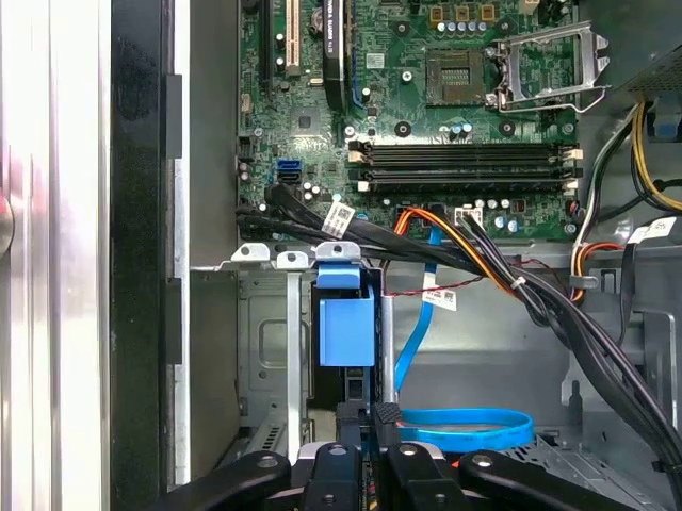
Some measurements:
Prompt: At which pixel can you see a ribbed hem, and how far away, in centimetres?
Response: I can't see the ribbed hem here.

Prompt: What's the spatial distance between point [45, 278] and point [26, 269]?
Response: approx. 1.7 cm

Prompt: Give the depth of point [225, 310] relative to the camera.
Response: approx. 28.4 cm

